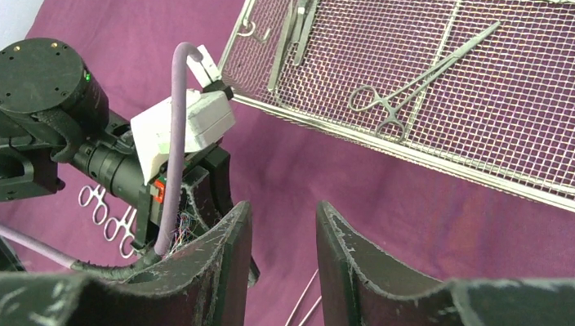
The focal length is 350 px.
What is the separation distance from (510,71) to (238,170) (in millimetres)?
274

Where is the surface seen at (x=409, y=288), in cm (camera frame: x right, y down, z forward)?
(2.3, 2.4, 6.6)

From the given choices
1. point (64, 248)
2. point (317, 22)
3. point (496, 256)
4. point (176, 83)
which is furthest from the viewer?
point (64, 248)

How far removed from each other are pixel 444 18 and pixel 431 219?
183 mm

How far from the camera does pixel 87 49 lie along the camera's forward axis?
0.604m

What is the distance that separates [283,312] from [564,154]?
26.5cm

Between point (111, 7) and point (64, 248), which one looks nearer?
point (64, 248)

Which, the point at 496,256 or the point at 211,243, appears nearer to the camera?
the point at 211,243

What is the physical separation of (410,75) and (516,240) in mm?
163

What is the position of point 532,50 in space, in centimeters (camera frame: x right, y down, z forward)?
(19.7, -9.1, 27.7)

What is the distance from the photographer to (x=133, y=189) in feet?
0.880

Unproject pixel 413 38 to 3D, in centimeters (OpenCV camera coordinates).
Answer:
(11.8, -11.6, 32.7)

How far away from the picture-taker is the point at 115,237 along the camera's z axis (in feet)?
1.533

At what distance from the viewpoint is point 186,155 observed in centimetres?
26.5

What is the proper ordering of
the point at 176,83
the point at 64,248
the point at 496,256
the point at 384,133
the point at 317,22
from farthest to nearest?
the point at 64,248 → the point at 317,22 → the point at 384,133 → the point at 496,256 → the point at 176,83

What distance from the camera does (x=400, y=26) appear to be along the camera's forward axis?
33.5cm

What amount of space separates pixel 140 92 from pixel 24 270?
0.333 m

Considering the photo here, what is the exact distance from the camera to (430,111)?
304 millimetres

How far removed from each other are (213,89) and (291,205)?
0.156m

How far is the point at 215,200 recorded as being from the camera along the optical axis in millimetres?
282

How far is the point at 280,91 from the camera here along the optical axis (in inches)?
15.10

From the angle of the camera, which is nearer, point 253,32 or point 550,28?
point 550,28

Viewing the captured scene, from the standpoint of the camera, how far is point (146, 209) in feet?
0.839
